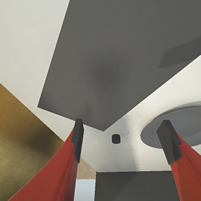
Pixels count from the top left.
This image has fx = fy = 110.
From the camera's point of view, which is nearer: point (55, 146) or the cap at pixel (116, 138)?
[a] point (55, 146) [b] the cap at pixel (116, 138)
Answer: b
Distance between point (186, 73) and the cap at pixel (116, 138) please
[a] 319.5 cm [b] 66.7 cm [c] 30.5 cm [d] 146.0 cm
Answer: c
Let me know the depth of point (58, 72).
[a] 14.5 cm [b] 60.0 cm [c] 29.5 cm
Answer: a
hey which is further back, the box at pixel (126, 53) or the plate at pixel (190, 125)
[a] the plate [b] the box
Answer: a
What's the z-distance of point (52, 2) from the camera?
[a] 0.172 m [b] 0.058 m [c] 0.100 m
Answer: a
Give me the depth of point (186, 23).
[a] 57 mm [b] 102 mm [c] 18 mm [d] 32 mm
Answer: b
